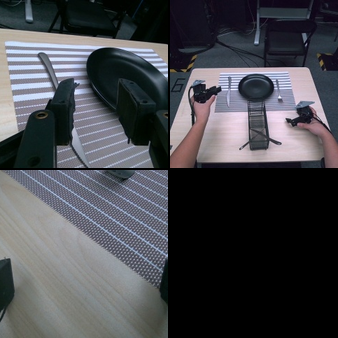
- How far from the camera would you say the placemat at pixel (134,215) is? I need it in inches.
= 5.0
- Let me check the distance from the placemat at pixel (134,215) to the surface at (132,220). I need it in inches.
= 0.2
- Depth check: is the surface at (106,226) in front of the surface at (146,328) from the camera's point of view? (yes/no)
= No
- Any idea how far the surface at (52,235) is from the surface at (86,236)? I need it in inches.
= 1.0
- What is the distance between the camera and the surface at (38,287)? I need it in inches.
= 3.8
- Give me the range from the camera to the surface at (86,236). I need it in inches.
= 4.5
